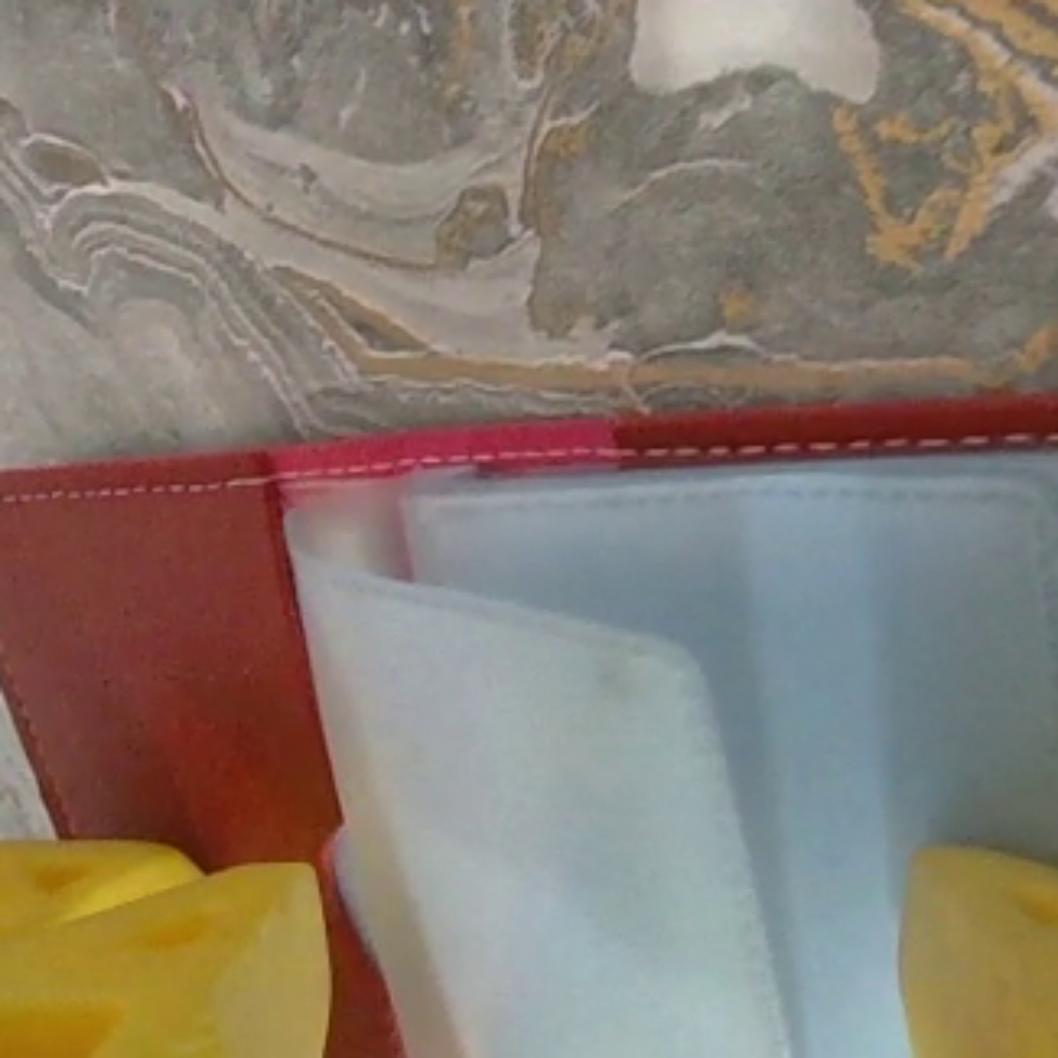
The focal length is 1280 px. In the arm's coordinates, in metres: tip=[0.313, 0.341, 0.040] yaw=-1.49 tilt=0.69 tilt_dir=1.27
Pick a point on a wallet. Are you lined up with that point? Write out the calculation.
Wallet: pixel (607, 701)
Where the gripper would land if lowered vertically: (725, 829)
Error right in the picture: about -0.010 m
Error up in the picture: about 0.009 m
Picture right, in the arm's axes = (cos(yaw), sin(yaw)) = (cos(-1.49), sin(-1.49)) = (0.081, -0.997)
Picture up, in the arm's axes = (-sin(yaw), cos(yaw)) = (0.997, 0.081)
Move = error right * picture right + error up * picture up = -0.010 * (0.081, -0.997) + 0.009 * (0.997, 0.081) = (0.008, 0.011) m
Target = tip + move = (0.313, 0.341) + (0.008, 0.011) = (0.321, 0.352) m
Length of the move = sqrt(0.008^2 + 0.011^2) = 0.014 m
Lined up (within 0.02 m)? 0.014 < 0.02, so yes
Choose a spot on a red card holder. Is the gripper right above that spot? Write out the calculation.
Red card holder: pixel (128, 581)
Where the gripper would land if lowered vertically: (725, 829)
Error right in the picture: about -0.078 m
Error up in the picture: about 0.008 m
Picture right, in the arm's axes = (cos(yaw), sin(yaw)) = (cos(-1.49), sin(-1.49)) = (0.081, -0.997)
Picture up, in the arm's axes = (-sin(yaw), cos(yaw)) = (0.997, 0.081)
Move = error right * picture right + error up * picture up = -0.078 * (0.081, -0.997) + 0.008 * (0.997, 0.081) = (0.002, 0.078) m
Target = tip + move = (0.313, 0.341) + (0.002, 0.078) = (0.315, 0.419) m
Length of the move = sqrt(0.002^2 + 0.078^2) = 0.078 m
Lined up (within 0.02 m)? 0.078 >= 0.02, so no
